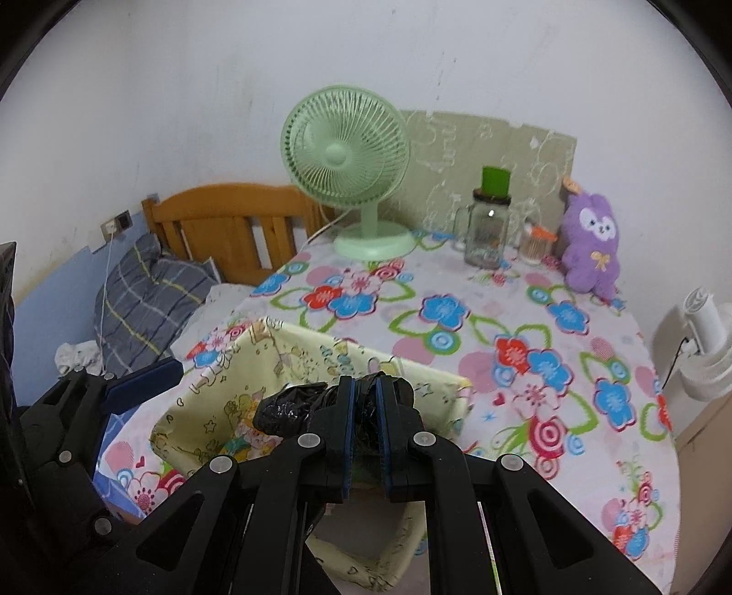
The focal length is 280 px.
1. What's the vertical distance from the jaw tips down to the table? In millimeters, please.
146
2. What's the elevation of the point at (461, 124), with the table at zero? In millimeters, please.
258
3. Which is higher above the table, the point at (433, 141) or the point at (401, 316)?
point at (433, 141)
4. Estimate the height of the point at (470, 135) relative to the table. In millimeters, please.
235
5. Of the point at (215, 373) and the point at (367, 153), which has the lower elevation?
point at (215, 373)
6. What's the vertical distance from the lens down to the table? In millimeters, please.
255
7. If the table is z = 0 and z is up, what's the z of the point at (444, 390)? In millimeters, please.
85
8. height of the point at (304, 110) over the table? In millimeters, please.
288
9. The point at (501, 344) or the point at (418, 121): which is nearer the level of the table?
point at (501, 344)
